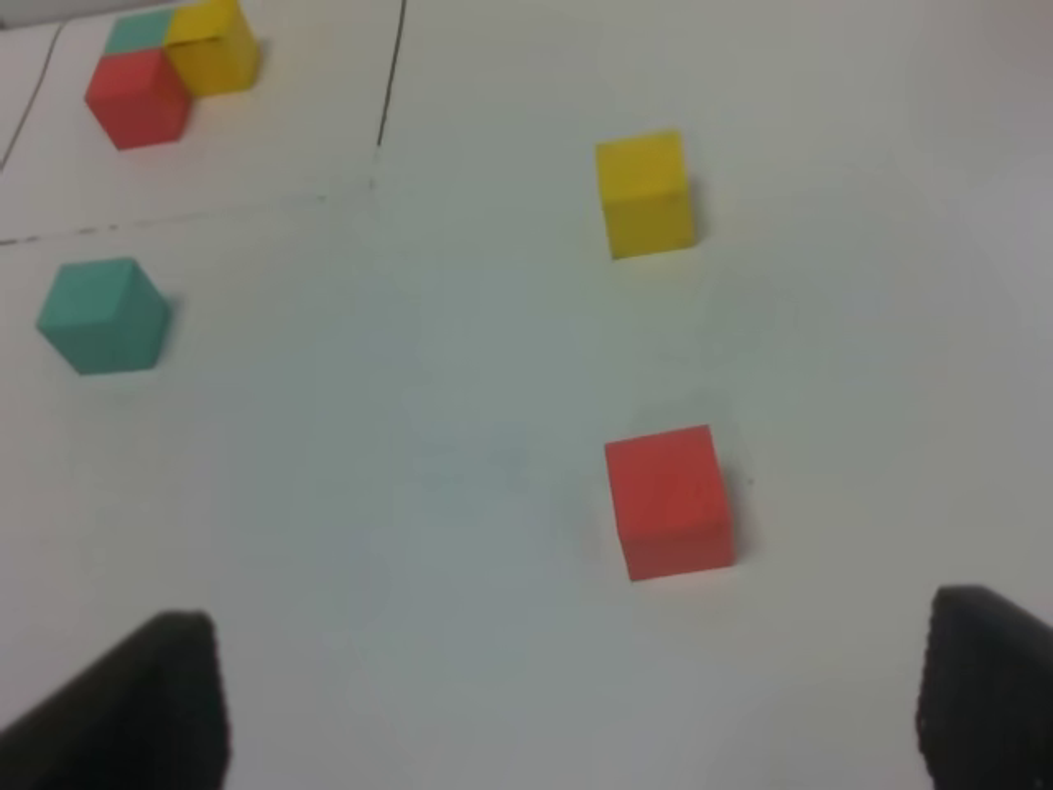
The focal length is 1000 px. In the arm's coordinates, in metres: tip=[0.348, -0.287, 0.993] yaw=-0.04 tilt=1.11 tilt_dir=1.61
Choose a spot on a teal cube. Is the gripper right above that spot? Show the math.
Teal cube: pixel (104, 313)
Where the gripper would land: below the image
Gap right in the image ≈ -0.218 m
Gap up in the image ≈ 0.280 m
Image right, in the arm's axes = (cos(yaw), sin(yaw)) = (cos(-0.04), sin(-0.04)) = (0.999, -0.040)
Image up, in the arm's axes = (-sin(yaw), cos(yaw)) = (0.040, 0.999)
Move = gap right × image right + gap up × image up = -0.218 × (0.999, -0.040) + 0.280 × (0.040, 0.999) = (-0.207, 0.288) m
Goal = tip + move = (0.348, -0.287) + (-0.207, 0.288) = (0.141, 0.001) m
Length of the move = √((-0.207)² + 0.288²) = 0.355 m
Lined up (within 0.02 m)? 0.355 ≥ 0.02, so no
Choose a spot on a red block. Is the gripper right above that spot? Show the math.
Red block: pixel (667, 484)
Where the gripper would land: below the image
Gap right in the image ≈ 0.028 m
Gap up in the image ≈ 0.159 m
Image right, in the arm's axes = (cos(yaw), sin(yaw)) = (cos(-0.04), sin(-0.04)) = (0.999, -0.040)
Image up, in the arm's axes = (-sin(yaw), cos(yaw)) = (0.040, 0.999)
Move = gap right × image right + gap up × image up = 0.028 × (0.999, -0.040) + 0.159 × (0.040, 0.999) = (0.034, 0.158) m
Goal = tip + move = (0.348, -0.287) + (0.034, 0.158) = (0.382, -0.129) m
Length of the move = √(0.034² + 0.158²) = 0.162 m
Lined up (within 0.02 m)? 0.162 ≥ 0.02, so no
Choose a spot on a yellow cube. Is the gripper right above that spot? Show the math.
Yellow cube: pixel (645, 188)
Where the gripper would land: below the image
Gap right in the image ≈ 0.035 m
Gap up in the image ≈ 0.313 m
Image right, in the arm's axes = (cos(yaw), sin(yaw)) = (cos(-0.04), sin(-0.04)) = (0.999, -0.040)
Image up, in the arm's axes = (-sin(yaw), cos(yaw)) = (0.040, 0.999)
Move = gap right × image right + gap up × image up = 0.035 × (0.999, -0.040) + 0.313 × (0.040, 0.999) = (0.047, 0.311) m
Goal = tip + move = (0.348, -0.287) + (0.047, 0.311) = (0.395, 0.024) m
Length of the move = √(0.047² + 0.311²) = 0.315 m
Lined up (within 0.02 m)? 0.315 ≥ 0.02, so no
